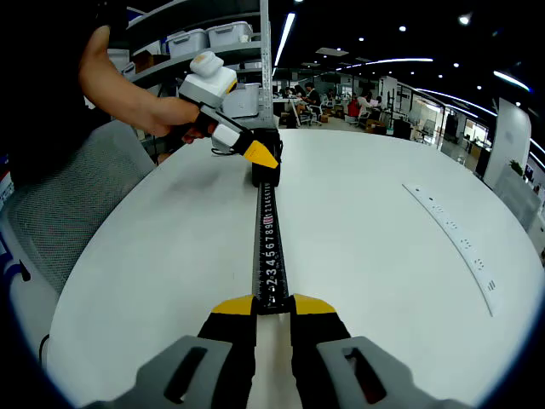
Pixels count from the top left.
### Please determine how far apart the point at 217,120 and the blade at pixel 270,246 are. Use meters. Just the number.
0.174

### Please determine how far apart the point at 317,141 and the point at 419,300 are. Use meters. Just the number.
0.475

### Please determine how far apart the point at 243,195 and the point at 195,278 are. Use meters. Just the number.
0.146

### Please determine how far apart the point at 356,353 and the point at 359,276 are. Use meters. Just the number.
0.114

### Is distance camera to the point at 195,278 smaller than 0.37 m? (yes/no)
Yes

### How far back from the lens is the blade at pixel 270,246 in meters? Just the number.
0.158

### Work out which of the point at 356,353 and the point at 419,300 is closer to the camera.
point at 356,353

### Which of these two is further from the camera: the point at 359,276, the point at 217,120?
point at 217,120

